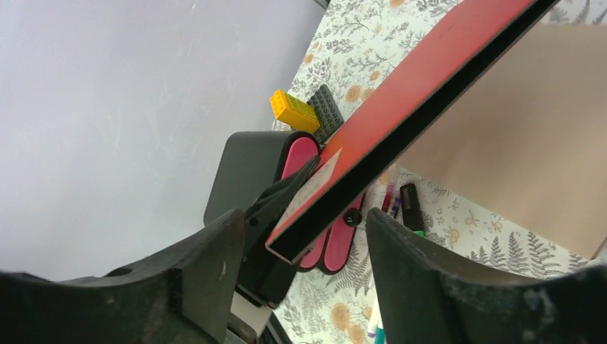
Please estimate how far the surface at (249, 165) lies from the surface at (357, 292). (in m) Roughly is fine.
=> approximately 0.26 m
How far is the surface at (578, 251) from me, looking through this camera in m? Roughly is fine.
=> approximately 0.31 m
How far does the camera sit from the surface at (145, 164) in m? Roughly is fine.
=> approximately 0.75 m
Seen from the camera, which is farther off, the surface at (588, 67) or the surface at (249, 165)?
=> the surface at (249, 165)
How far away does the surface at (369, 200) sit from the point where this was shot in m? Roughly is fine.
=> approximately 0.52 m
